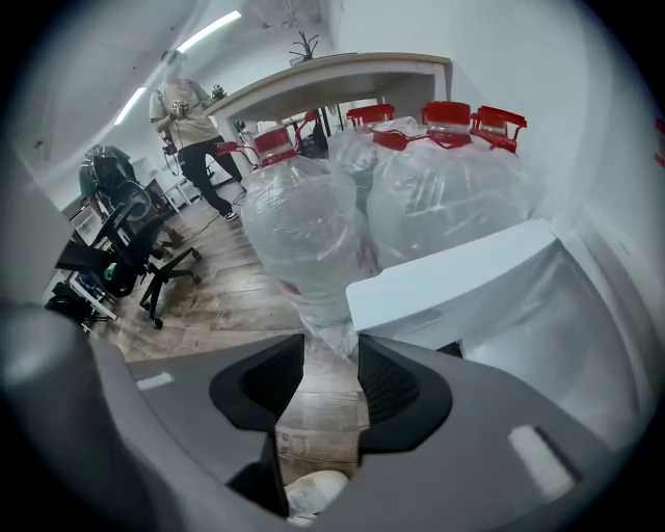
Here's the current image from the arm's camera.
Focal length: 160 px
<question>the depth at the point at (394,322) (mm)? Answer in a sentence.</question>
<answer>The camera is separated from the point at (394,322) by 100 mm.</answer>
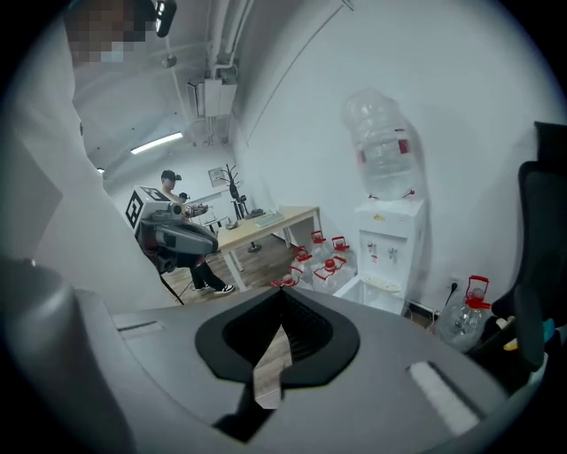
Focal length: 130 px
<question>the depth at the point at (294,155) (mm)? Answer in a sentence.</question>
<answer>The camera is separated from the point at (294,155) by 1354 mm.</answer>
